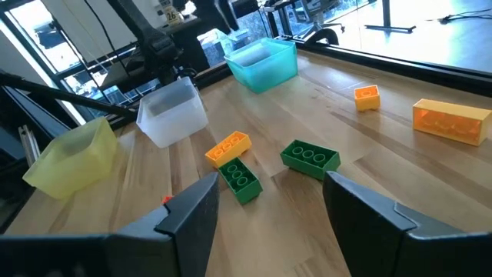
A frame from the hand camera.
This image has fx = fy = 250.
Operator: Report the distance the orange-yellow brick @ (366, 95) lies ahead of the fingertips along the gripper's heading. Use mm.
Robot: Roughly 258mm.
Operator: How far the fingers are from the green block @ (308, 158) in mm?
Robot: My estimate: 191mm.
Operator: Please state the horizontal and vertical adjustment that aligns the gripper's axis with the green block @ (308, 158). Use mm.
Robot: Go 57mm to the right and 67mm down.
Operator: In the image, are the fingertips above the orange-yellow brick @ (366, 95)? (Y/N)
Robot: N.
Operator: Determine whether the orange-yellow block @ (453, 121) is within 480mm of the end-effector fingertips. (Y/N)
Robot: Y
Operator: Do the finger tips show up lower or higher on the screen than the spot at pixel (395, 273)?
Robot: The finger tips are higher in the photo.
